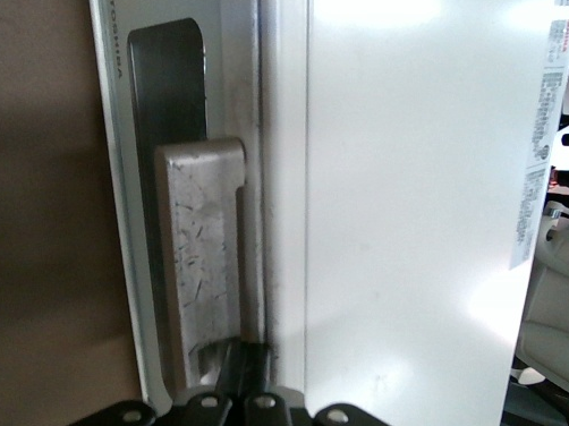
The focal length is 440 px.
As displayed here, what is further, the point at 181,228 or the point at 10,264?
the point at 10,264

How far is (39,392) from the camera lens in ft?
1.031

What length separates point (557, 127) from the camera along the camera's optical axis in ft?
0.817

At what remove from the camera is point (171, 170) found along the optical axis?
129 mm

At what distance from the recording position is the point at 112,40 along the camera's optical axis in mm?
240

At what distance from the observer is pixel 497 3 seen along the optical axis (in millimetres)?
183

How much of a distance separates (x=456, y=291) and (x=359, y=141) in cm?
11.4

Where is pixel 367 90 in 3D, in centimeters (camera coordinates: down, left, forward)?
(-4.2, -2.8, 14.9)

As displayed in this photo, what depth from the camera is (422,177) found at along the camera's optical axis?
18.1 centimetres

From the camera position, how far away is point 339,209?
0.509 feet

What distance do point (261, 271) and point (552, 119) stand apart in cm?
19.7

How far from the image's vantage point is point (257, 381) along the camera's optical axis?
0.121 m

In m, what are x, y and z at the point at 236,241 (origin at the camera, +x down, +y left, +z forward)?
(0.010, 0.016, 0.149)

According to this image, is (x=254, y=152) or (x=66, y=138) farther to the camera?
(x=66, y=138)

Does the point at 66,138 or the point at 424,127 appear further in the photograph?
the point at 66,138

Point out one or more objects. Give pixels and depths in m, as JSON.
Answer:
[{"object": "silver bar handle", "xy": [203, 255], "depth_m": 0.143}, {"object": "white toaster oven", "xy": [413, 198], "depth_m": 0.180}]

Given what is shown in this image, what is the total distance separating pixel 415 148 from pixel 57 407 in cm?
32.0

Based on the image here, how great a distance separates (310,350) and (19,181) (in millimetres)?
219
